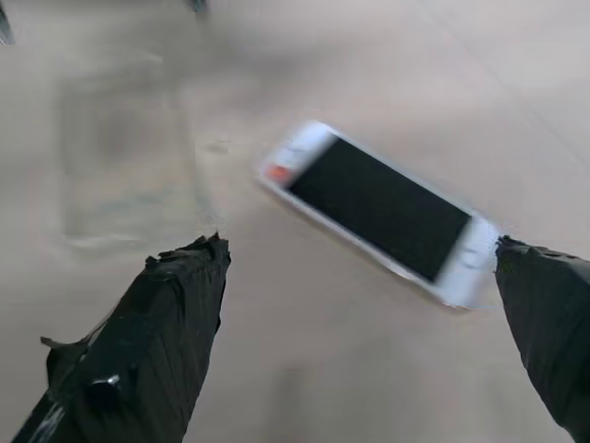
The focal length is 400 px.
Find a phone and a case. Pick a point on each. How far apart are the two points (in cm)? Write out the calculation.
Phone: pixel (381, 209), depth ≈ 19.6 cm
Case: pixel (127, 153), depth ≈ 20.1 cm
Offset in the image plane ≈ 13.0 cm
Depth offset = 20.1 - 19.6 = 0.5 cm
Straight-line distance = sqrt(offset in the image plane^2 + depth offset^2) = sqrt(13.0^2 + 0.5^2) = 13.0 cm
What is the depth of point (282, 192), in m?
0.20
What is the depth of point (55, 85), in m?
0.22
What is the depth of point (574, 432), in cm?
7.0
